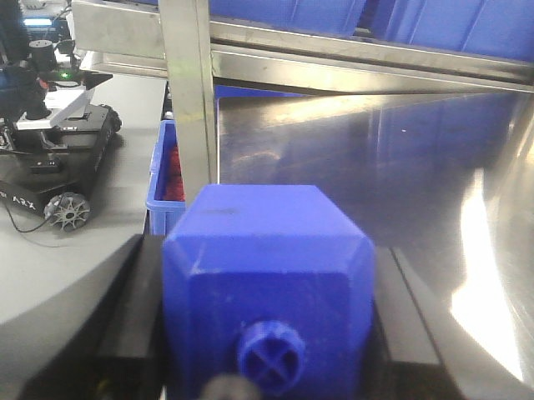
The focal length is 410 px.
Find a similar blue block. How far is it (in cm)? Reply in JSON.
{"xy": [268, 267], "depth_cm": 7.3}
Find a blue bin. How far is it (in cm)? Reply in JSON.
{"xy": [165, 212], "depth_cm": 86.8}
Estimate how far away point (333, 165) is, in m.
0.51
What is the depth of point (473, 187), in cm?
48.1
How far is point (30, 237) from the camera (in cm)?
145.2
